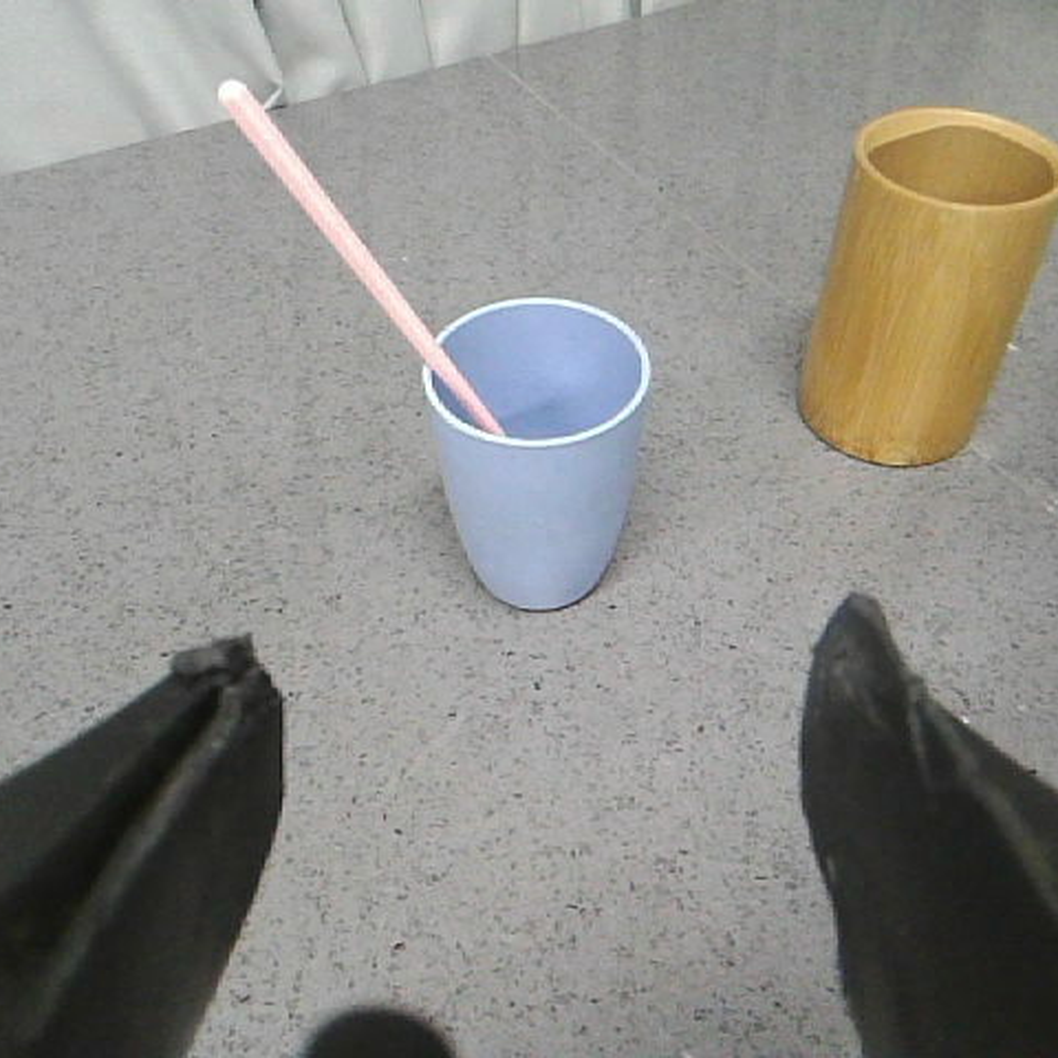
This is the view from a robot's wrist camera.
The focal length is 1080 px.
[request] Suppose the bamboo cup gets nudged to the left in the picture; would it end up more centred?
[reply] Yes
[request] If the image is split into two equal columns numbered 0 and 1 from the right, which holds the bamboo cup, column 1 or column 0?
[reply] Column 0
